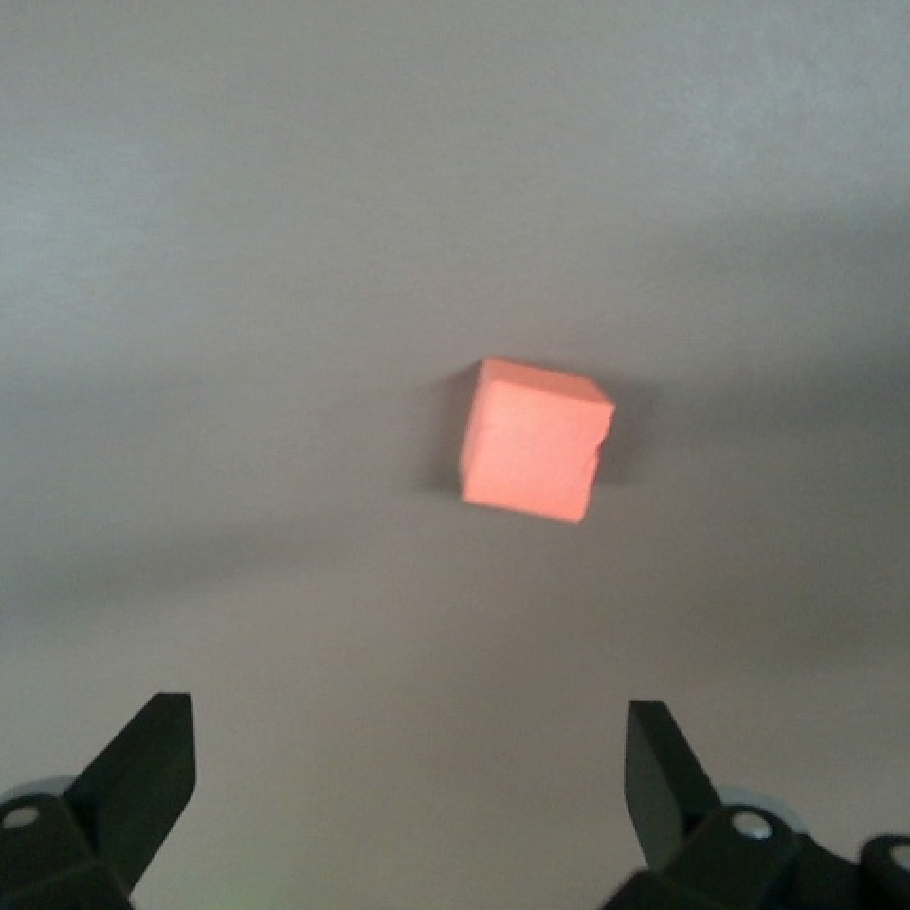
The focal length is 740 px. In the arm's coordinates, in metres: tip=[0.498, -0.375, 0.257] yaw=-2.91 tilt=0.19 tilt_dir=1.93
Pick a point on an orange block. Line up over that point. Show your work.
Orange block: pixel (541, 421)
Spot straight below the gripper: (426, 450)
Offset right in the picture: about 0.056 m
Offset up in the picture: about 0.028 m
Picture right, in the arm's axes = (cos(yaw), sin(yaw)) = (cos(-2.91), sin(-2.91)) = (-0.973, -0.230)
Picture up, in the arm's axes = (-sin(yaw), cos(yaw)) = (0.230, -0.973)
Move = offset right * picture right + offset up * picture up = 0.056 * (-0.973, -0.230) + 0.028 * (0.230, -0.973) = (-0.048, -0.040) m
Target = tip + move = (0.498, -0.375) + (-0.048, -0.040) = (0.450, -0.415) m
Length of the move = sqrt((-0.048)^2 + (-0.040)^2) = 0.062 m
Lined up to begin with (within 0.02 m)? 0.062 >= 0.02, so no
